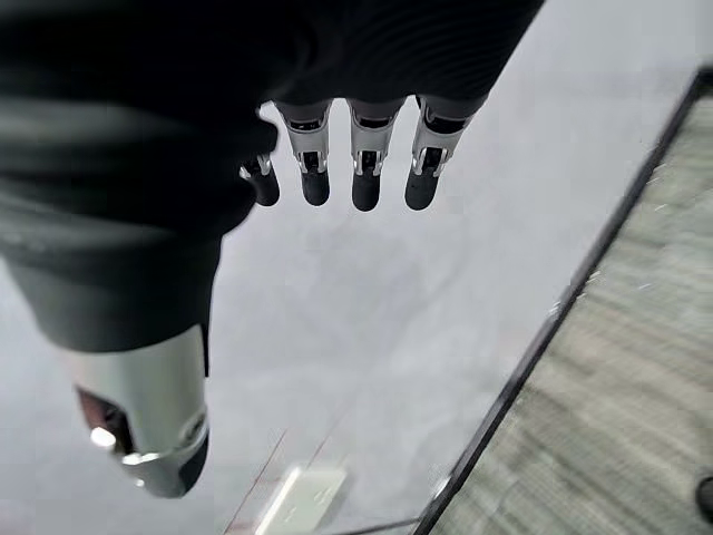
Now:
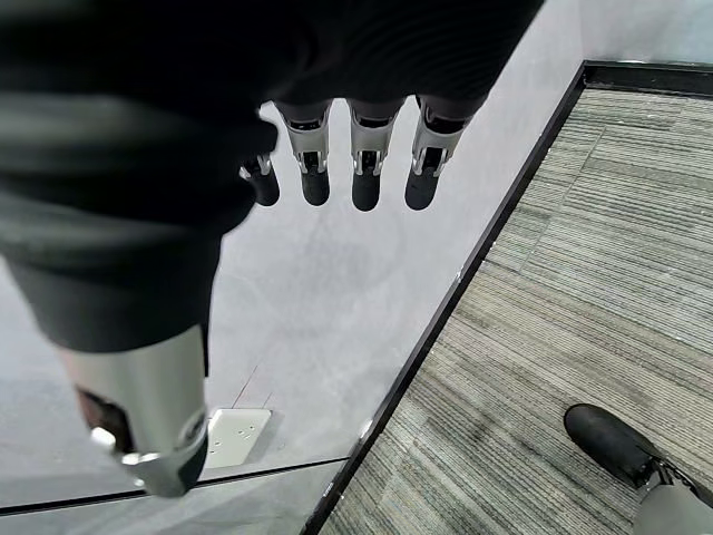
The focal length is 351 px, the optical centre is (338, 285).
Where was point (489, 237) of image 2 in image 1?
[590, 268]
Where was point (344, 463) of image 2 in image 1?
[416, 526]
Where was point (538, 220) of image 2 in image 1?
[651, 248]
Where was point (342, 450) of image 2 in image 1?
[412, 512]
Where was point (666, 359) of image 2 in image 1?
out of view
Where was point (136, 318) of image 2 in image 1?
on the gripper
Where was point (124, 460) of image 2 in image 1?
on the gripper
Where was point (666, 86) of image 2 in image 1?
out of view
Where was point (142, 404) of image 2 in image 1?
on the gripper
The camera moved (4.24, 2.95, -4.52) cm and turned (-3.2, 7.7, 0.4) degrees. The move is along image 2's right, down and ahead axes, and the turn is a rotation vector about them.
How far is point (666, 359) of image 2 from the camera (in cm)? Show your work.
Match in image 1: out of view, so can't triangulate
Depth by eye: about 51.7 cm
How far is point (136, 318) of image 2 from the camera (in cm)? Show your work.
Match in image 1: it moves with the camera, so can't triangulate
Depth by eye: about 6.3 cm
